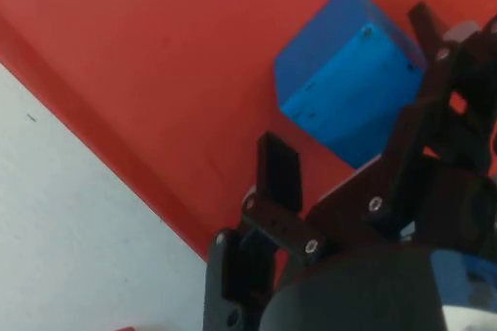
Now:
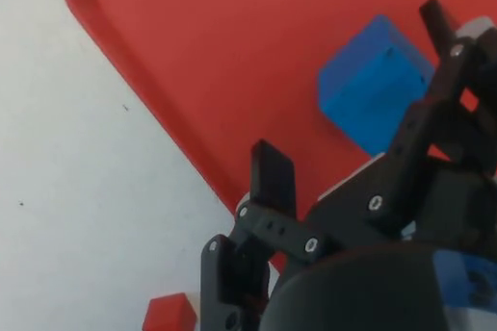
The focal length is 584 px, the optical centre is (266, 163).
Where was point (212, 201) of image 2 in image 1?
[154, 222]
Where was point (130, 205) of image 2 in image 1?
[53, 234]
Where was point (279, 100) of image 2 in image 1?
[227, 97]
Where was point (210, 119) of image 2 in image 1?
[142, 126]
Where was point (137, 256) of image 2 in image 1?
[69, 292]
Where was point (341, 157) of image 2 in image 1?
[307, 160]
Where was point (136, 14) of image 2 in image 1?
out of view
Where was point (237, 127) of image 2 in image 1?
[177, 133]
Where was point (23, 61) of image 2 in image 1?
out of view
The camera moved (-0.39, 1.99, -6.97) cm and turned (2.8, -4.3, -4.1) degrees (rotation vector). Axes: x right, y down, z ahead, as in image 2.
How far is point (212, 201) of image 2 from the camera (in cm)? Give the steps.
Same point in image 1: (154, 222)
Lens distortion: small
Without the rotation = (154, 222) rotated by (-2.8, 4.3, 4.1) degrees = (193, 244)
Shift in y = 244 - 201 = 43 px
Pixels from centre = 244 - 163 = 81 px
Depth = (focal length * move down - pixels from centre * move ahead) / shift = (584 * 1.99 - 81 * (-6.97)) / 43 = (1162.16 - (-564.57)) / 43 = 1726.73 / 43 = 40.2 cm
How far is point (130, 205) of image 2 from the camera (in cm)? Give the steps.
Same point in image 1: (53, 234)
Lens distortion: small
Without the rotation = (53, 234) rotated by (-2.8, 4.3, 4.1) degrees = (95, 247)
Shift in y = 247 - 205 = 42 px
Pixels from centre = 247 - 163 = 84 px
Depth = (focal length * move down - pixels from centre * move ahead) / shift = (584 * 1.99 - 84 * (-6.97)) / 42 = (1162.16 - (-585.48)) / 42 = 1747.64 / 42 = 41.6 cm
